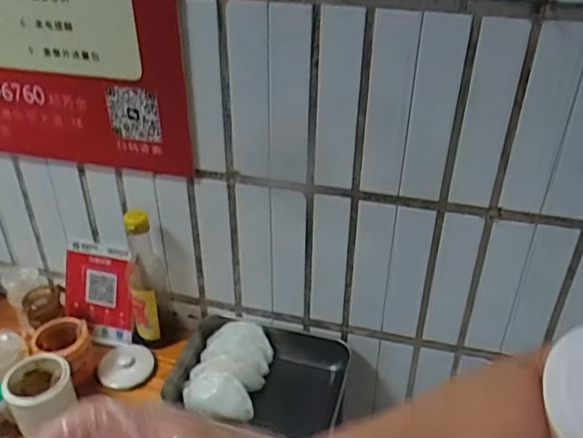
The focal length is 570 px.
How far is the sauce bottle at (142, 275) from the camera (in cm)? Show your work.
Edge pixels: (139, 208), (149, 342)
True size: about 21.3 cm
Apparent size = sqrt((149 - 139)^2 + (342 - 208)^2) = 134 px
Depth = focal length * true size / apparent size = 570 * 21.3 / 134 = 90.6 cm
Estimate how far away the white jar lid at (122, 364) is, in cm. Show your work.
Edge pixels: (97, 367), (154, 367)
True size: about 9.2 cm
Apparent size = 154 - 97 = 57 px
Depth = focal length * true size / apparent size = 570 * 9.2 / 57 = 92.0 cm
